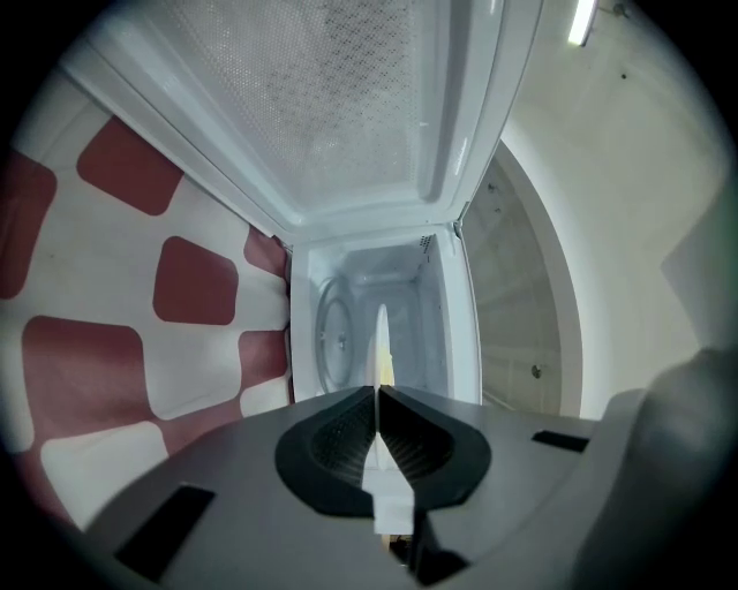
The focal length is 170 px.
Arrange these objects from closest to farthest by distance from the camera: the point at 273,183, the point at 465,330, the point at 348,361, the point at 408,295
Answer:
the point at 273,183
the point at 465,330
the point at 348,361
the point at 408,295

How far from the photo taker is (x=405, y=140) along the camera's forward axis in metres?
0.103

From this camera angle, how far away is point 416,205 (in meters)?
0.171

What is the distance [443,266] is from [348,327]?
25.0 cm

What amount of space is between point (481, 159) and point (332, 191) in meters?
0.139

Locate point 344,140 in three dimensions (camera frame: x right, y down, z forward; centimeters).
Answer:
(-2.1, -12.1, 10.4)

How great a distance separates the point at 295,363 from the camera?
8.34 inches

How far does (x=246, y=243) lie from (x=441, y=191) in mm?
218

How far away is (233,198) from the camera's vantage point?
12.7 centimetres

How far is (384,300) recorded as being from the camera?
18.51 inches

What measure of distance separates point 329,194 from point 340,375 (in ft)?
0.949

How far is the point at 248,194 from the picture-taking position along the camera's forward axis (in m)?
0.128

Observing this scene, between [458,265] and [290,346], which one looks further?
[290,346]

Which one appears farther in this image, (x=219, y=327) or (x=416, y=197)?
(x=416, y=197)

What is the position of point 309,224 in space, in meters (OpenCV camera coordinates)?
(-0.074, -0.090, 0.191)

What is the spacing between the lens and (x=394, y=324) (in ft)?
1.495

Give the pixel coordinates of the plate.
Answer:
(379,345)

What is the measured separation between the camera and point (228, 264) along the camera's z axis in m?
0.149
